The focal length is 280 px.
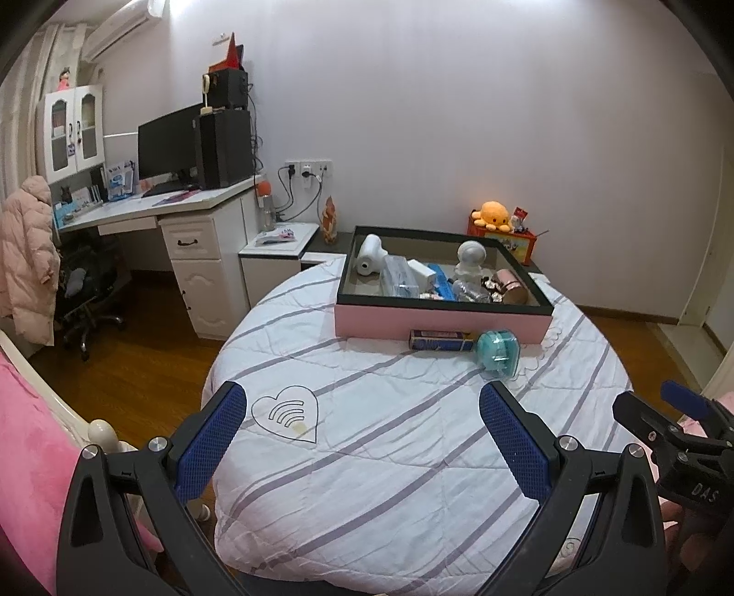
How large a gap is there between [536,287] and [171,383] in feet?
4.636

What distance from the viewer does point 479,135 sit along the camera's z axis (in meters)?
1.146

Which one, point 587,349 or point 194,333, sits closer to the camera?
point 587,349

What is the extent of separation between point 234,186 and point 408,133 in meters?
0.853

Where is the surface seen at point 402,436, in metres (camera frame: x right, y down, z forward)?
(0.038, 0.120, 0.229)

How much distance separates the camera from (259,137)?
4.096 ft

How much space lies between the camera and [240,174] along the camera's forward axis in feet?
3.875

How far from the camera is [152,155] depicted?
1137 millimetres

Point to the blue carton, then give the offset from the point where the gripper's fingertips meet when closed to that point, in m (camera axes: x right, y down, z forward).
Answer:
[440,340], offset (0.094, 0.011, 0.190)

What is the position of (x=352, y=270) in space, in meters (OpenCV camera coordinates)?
(-0.011, -0.048, 0.438)

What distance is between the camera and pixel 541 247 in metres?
1.416

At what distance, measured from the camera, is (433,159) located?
1252 millimetres

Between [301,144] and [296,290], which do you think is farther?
[301,144]

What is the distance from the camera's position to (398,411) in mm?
253

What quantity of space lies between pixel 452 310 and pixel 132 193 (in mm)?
2141

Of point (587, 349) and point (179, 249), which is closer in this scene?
point (587, 349)

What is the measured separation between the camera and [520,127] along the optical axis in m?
1.074

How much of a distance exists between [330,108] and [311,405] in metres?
1.381
